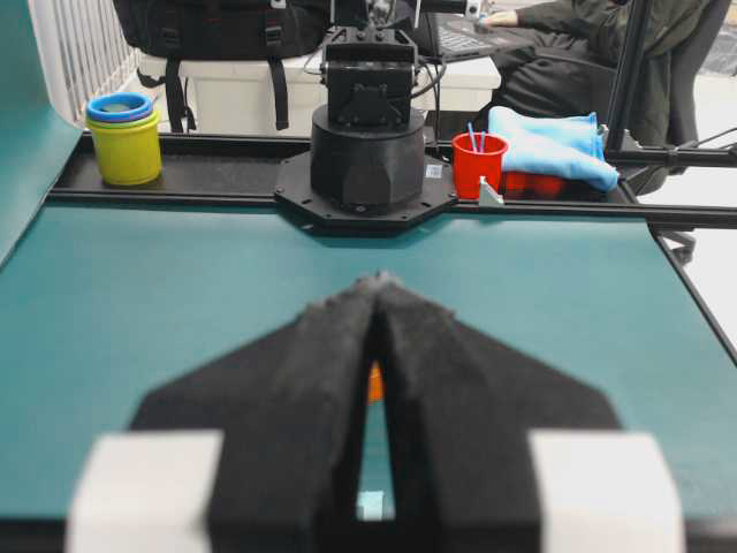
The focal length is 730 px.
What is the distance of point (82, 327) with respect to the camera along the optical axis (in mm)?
593

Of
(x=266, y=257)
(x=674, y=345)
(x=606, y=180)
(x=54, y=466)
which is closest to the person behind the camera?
(x=54, y=466)

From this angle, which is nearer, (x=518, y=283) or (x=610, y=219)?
(x=518, y=283)

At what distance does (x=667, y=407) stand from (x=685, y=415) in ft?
0.043

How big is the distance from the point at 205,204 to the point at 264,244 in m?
0.110

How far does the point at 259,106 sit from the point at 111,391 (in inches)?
43.82

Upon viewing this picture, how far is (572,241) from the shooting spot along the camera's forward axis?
74.2cm

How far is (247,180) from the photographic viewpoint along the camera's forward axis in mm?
842

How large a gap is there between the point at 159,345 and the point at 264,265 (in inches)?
5.66

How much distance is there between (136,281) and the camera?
654 millimetres

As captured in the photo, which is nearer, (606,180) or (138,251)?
(138,251)

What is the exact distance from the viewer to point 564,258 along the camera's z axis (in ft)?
2.329

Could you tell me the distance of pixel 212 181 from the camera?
0.838 m

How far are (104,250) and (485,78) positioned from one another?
109.6 centimetres

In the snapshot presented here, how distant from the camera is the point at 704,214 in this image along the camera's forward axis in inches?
31.18

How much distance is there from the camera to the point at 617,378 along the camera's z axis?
55.3cm

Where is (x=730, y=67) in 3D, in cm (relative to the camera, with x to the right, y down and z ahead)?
(156.1, -85.1, 302.7)

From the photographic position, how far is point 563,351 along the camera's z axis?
1.906 ft

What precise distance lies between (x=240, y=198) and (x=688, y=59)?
1.370 meters

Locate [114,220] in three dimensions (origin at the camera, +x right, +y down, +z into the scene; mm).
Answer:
(-248, -53, 755)

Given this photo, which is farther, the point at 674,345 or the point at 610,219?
the point at 610,219

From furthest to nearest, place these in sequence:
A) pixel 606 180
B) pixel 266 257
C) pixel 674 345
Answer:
pixel 606 180 → pixel 266 257 → pixel 674 345

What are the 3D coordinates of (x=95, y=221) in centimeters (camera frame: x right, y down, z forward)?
(-26.7, -5.1, 75.1)
